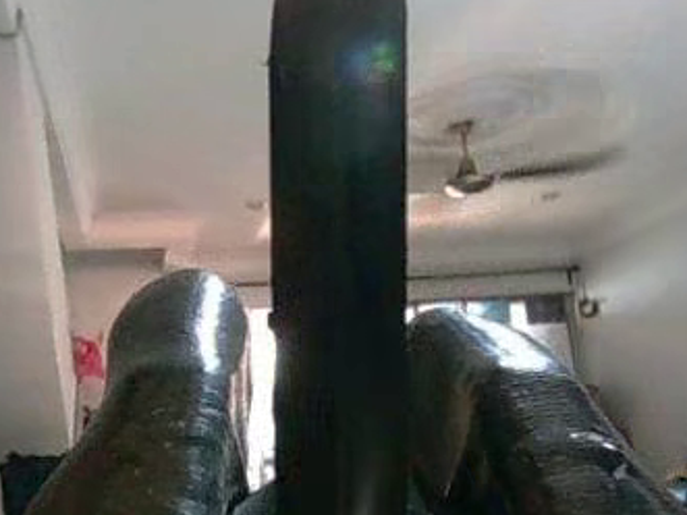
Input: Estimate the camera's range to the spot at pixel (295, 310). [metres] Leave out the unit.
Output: 0.071
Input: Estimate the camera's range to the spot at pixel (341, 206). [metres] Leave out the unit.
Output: 0.072
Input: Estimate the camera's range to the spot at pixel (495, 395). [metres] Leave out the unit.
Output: 0.073
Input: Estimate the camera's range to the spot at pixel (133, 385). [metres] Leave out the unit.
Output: 0.072
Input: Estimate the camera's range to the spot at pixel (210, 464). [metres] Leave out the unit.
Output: 0.067
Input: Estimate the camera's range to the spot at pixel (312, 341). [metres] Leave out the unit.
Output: 0.071
